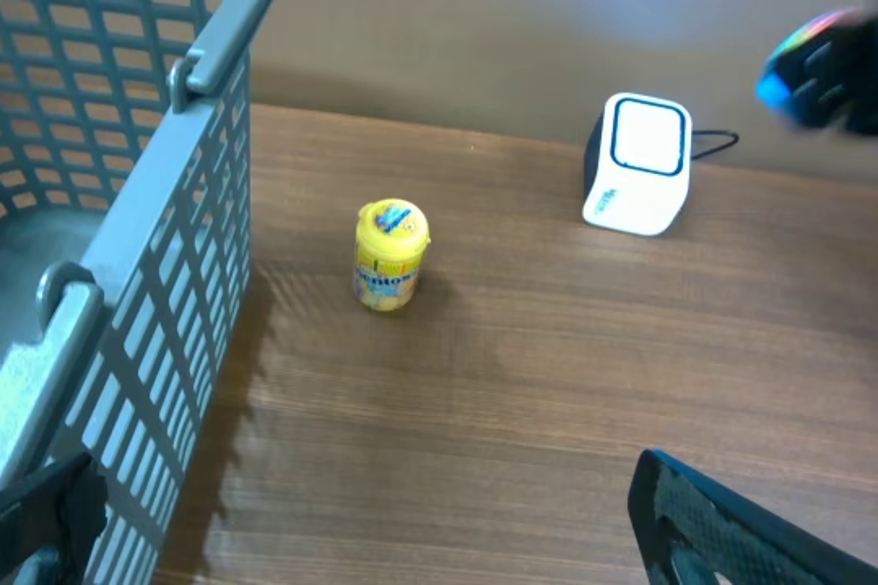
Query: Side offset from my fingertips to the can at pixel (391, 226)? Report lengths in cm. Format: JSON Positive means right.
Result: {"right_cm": 1.8}
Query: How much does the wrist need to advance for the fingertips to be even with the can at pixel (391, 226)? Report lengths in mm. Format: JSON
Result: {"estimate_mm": 317}
